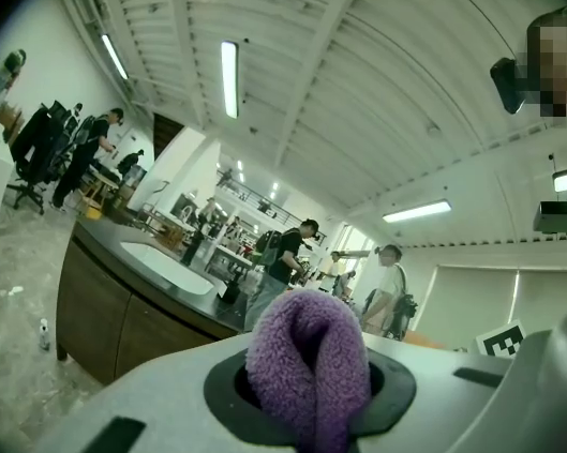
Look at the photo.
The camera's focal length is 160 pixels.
the surface at column 426, row 185 depth from viewpoint - 1.81 meters.
closer to viewer the surface at column 309, row 139 vs the surface at column 375, row 103 - The surface at column 375, row 103.
the surface at column 162, row 334 depth estimate - 0.42 meters.
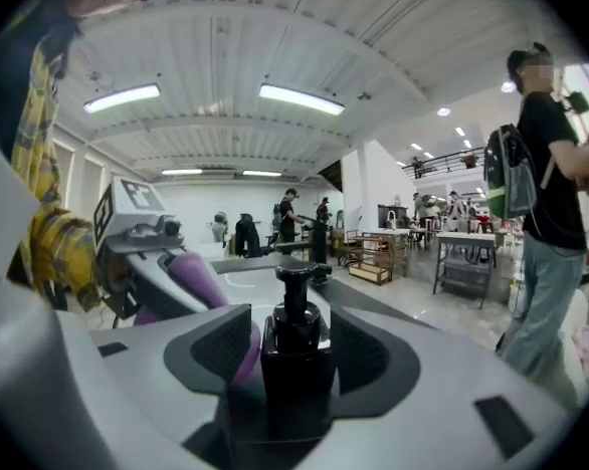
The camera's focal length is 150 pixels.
the surface at column 208, row 175 depth from viewpoint - 4.57 meters.
closer to viewer the surface at column 191, row 171 vs the surface at column 186, row 188 - The surface at column 191, row 171.
the surface at column 236, row 108 depth estimate - 2.02 meters.
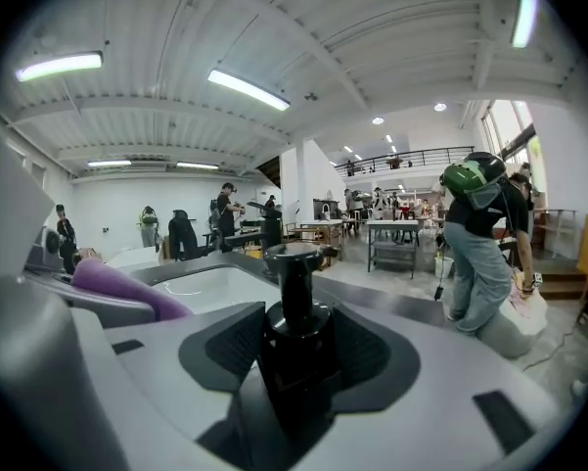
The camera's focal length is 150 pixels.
the surface at column 392, row 279 depth from viewpoint - 1.79 meters.
closer to viewer the surface at column 390, row 280 vs the surface at column 412, row 212 - The surface at column 390, row 280.
the surface at column 194, row 126 depth estimate - 2.31 meters.
